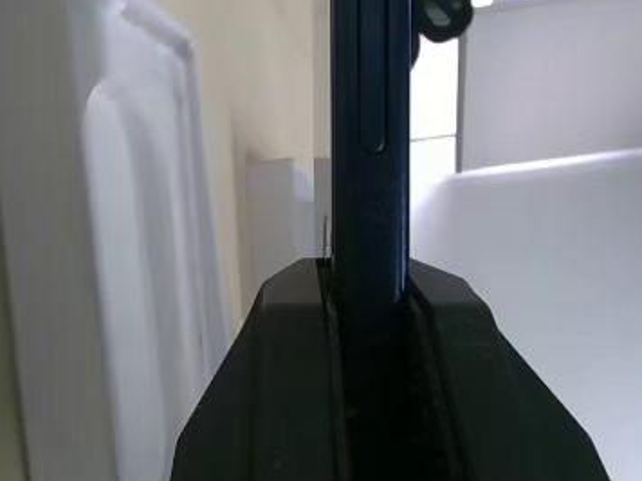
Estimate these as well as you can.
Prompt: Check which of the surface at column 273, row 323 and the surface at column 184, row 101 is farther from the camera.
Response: The farther one is the surface at column 184, row 101.

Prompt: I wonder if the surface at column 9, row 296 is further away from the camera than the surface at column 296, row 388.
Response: yes

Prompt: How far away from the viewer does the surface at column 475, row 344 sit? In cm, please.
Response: The camera is 7.2 centimetres from the surface at column 475, row 344.

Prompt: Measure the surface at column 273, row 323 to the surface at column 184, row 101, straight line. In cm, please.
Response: Roughly 23.3 centimetres in a straight line.

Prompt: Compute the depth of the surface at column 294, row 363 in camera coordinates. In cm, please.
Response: Looks like 7.0 centimetres.

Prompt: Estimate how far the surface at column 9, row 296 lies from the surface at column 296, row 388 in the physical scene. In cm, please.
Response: Roughly 12.1 centimetres in a straight line.

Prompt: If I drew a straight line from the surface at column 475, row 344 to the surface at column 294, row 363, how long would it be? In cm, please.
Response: The distance is about 1.8 centimetres.

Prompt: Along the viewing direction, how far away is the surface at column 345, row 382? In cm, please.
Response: Somewhere near 8.0 centimetres.

